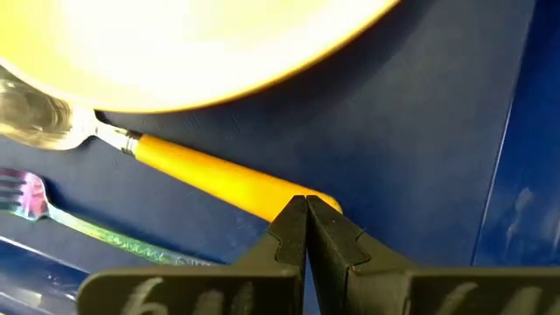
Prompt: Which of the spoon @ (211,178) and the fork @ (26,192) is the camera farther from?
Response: fork

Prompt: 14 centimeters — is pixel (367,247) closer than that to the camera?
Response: Yep

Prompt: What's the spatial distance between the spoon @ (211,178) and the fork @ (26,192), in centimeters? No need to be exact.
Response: 13

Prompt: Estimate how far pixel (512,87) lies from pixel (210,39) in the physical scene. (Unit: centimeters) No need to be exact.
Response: 13

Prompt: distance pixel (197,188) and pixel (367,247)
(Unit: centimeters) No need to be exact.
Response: 10

